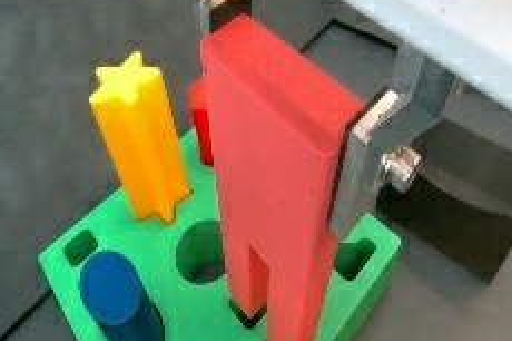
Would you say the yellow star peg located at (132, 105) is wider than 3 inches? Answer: no
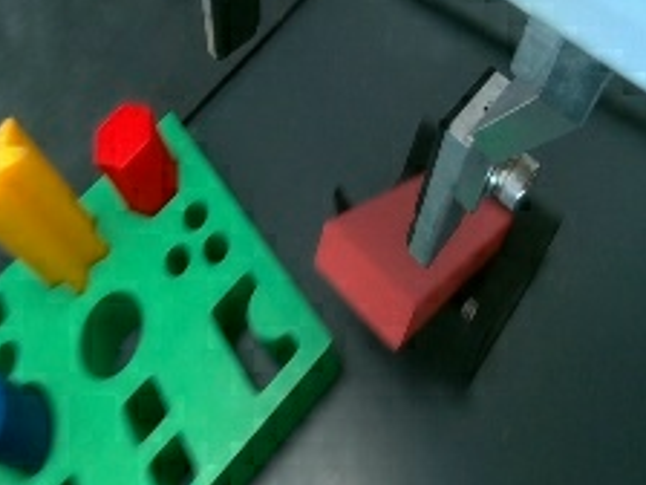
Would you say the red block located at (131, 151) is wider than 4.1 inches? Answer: no
